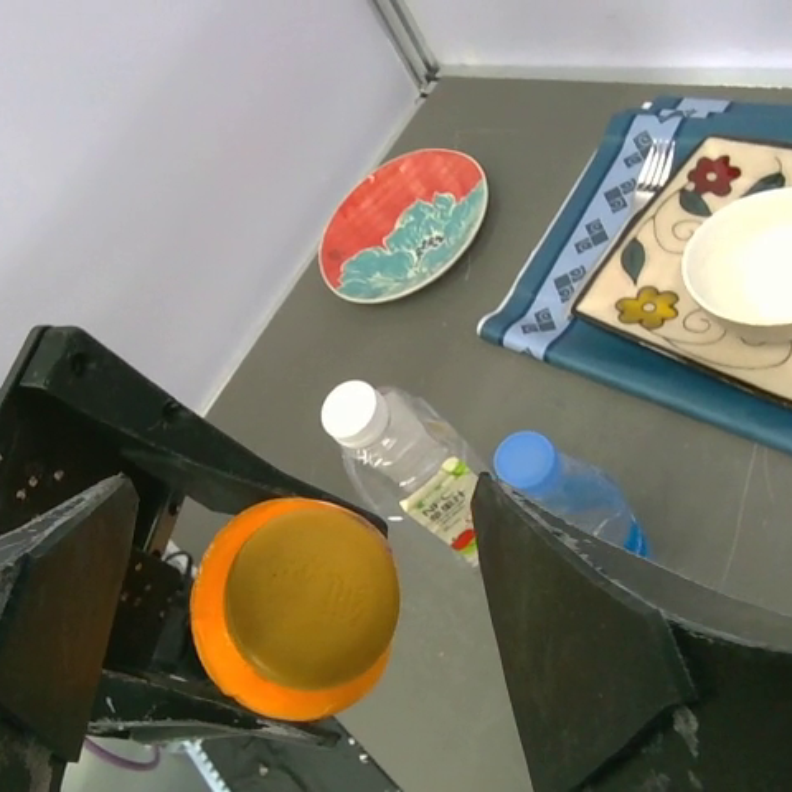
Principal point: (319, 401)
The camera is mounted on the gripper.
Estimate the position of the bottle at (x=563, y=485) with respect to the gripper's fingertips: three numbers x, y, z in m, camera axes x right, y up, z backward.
[0.132, -0.024, -0.191]
